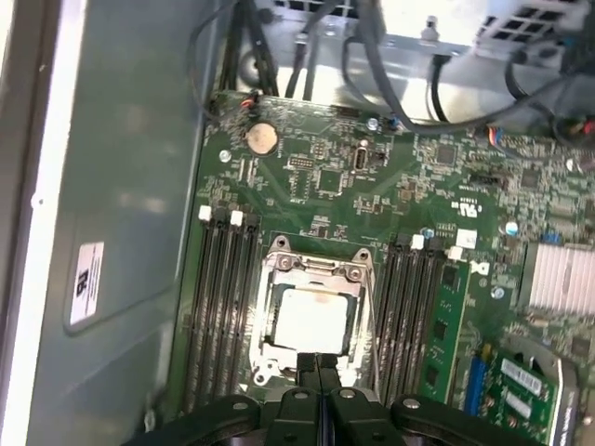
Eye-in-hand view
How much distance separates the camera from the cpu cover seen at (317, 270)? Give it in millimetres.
243 mm from the camera.

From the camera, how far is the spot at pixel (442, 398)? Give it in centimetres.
That's 21.8 cm.

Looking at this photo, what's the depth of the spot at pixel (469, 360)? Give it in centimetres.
About 24.7 cm from the camera.

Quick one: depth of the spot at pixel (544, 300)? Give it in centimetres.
23.6 cm from the camera.

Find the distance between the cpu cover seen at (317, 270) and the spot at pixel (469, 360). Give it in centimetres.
12.0 cm

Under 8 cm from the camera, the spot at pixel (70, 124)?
no

